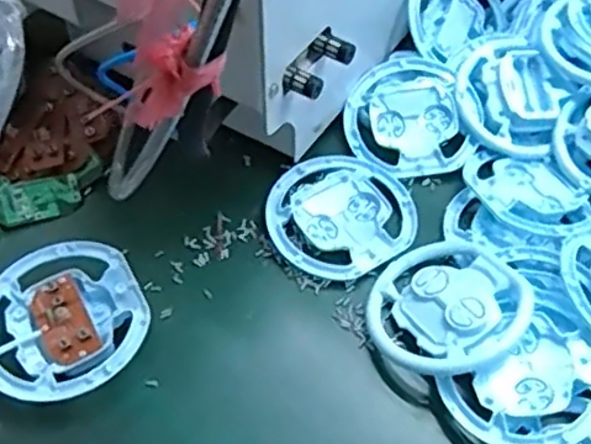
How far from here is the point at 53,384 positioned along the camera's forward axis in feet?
1.461

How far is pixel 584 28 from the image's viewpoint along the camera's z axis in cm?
56.0

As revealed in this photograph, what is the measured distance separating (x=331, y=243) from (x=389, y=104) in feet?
0.430

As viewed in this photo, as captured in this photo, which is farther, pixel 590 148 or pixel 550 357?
pixel 590 148

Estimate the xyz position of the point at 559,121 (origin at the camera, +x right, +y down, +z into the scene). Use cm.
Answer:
(19.9, -7.6, 55.1)

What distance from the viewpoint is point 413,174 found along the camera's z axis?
1.846ft

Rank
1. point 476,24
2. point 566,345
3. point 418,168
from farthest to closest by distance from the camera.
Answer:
point 476,24 → point 418,168 → point 566,345

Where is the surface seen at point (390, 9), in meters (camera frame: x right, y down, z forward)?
(0.078, -0.175, 0.608)

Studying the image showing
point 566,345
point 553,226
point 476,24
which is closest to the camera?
point 566,345

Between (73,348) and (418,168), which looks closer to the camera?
(73,348)

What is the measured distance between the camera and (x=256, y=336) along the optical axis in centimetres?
48.6

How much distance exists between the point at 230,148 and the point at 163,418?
0.217 meters

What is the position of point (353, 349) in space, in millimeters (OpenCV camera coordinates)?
(37, 82, 478)

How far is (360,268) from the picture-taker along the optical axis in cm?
50.9

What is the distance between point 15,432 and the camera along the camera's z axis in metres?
0.445

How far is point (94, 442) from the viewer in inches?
17.32

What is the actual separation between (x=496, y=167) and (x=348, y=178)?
0.112 m

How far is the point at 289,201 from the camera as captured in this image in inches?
21.07

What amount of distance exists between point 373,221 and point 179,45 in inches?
10.31

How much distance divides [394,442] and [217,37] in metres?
0.260

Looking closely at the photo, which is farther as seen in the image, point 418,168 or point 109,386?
point 418,168

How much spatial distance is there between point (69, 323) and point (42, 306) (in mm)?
24

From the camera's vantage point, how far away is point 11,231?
0.532m
